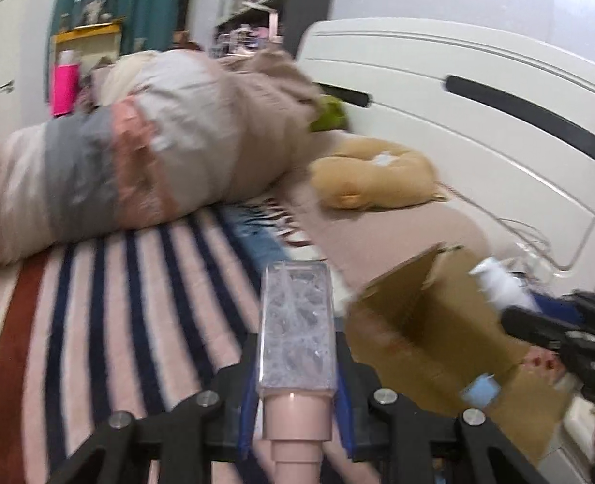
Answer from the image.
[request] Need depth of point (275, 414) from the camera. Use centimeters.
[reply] Estimated at 8.3 centimeters.
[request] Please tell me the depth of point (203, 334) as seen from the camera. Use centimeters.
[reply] Roughly 37.3 centimeters.
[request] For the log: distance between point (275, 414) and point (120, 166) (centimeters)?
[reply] roughly 54.8 centimeters
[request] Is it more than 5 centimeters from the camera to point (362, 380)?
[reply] Yes
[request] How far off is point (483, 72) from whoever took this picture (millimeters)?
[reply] Roughly 591 millimeters from the viewpoint.
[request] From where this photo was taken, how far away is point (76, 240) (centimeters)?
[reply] About 48.7 centimeters.
